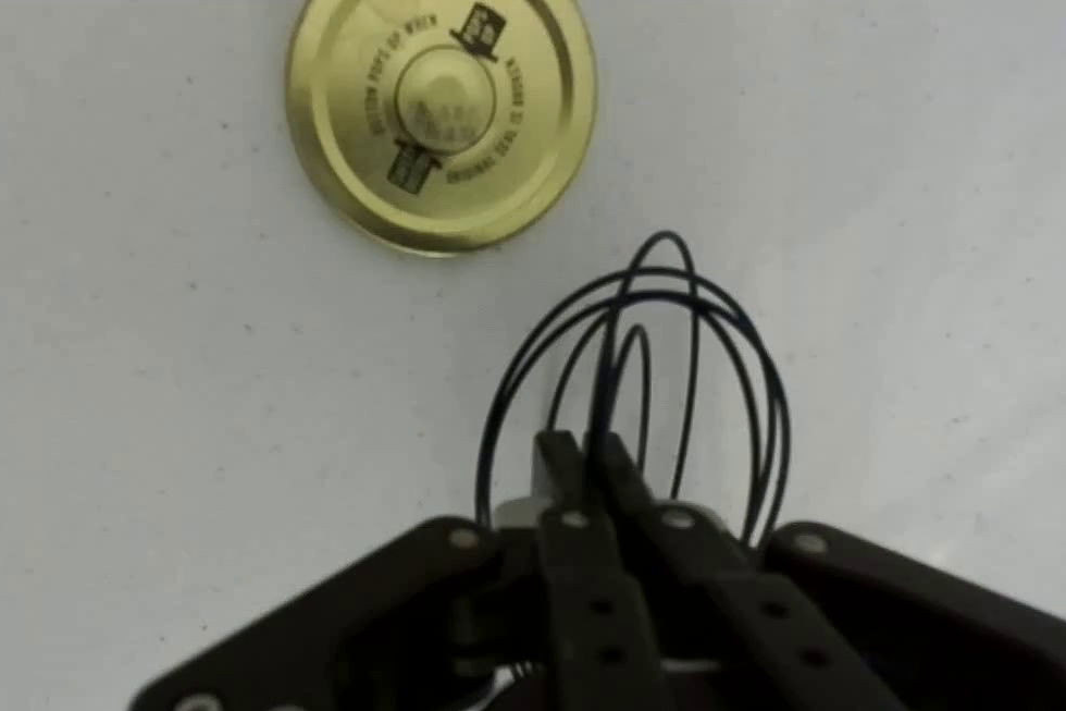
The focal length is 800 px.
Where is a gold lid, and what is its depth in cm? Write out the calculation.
Location: (443, 222)
Edge pixels: (290, 128), (593, 128)
Size in pixels = 593 - 290 = 303 px
Actual size ≈ 6.4 cm
Depth = focal length · actual size / size in pixels = 800 · 6.4 / 303 = 16.9 cm
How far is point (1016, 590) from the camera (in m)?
0.241
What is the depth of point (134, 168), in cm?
17.0
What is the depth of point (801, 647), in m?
0.091
